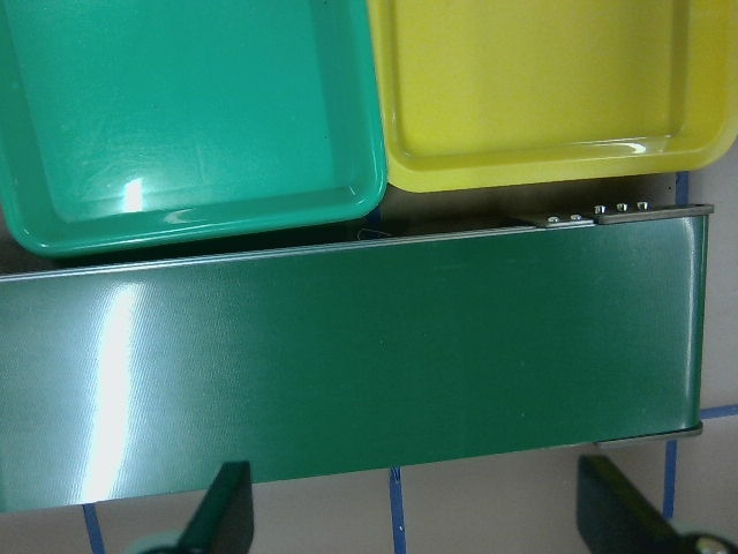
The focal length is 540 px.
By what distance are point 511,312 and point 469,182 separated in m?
0.091

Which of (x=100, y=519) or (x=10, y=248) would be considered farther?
(x=100, y=519)

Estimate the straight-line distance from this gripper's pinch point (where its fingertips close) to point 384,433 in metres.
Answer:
0.197

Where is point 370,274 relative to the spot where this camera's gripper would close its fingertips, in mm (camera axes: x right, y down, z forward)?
(-12, -59, 169)

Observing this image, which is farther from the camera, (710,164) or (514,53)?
(710,164)

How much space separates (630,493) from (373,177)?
26.4cm

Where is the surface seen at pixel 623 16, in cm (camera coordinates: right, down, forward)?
(17.5, -18.1, 37.1)

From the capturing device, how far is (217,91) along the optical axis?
0.359 meters

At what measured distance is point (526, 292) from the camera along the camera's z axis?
340mm

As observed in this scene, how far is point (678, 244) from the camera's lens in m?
0.342

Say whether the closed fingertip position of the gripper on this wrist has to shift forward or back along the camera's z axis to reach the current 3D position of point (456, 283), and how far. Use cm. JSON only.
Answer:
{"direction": "forward", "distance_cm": 17.5}

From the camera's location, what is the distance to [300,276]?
32.6 cm

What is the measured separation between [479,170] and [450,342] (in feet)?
0.383

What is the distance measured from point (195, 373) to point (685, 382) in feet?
1.060

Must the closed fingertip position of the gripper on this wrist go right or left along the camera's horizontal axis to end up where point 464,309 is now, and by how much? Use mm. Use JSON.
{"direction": "right", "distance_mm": 47}

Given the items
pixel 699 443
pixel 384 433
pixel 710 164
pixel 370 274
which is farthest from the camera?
pixel 699 443

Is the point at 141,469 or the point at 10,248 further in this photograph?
the point at 10,248

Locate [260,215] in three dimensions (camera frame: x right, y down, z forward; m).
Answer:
(-0.074, -0.041, 0.358)

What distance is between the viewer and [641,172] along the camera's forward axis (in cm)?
37.0

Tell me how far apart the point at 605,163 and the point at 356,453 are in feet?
0.846

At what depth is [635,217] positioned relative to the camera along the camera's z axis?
0.336 meters

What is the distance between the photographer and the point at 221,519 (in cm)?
11.7

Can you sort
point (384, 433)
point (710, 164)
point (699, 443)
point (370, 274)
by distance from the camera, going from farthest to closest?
point (699, 443), point (710, 164), point (384, 433), point (370, 274)

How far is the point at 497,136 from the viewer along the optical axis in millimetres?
383

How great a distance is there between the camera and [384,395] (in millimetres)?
346

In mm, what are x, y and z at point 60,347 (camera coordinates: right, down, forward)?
(-187, 43, 323)

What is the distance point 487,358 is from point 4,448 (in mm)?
309
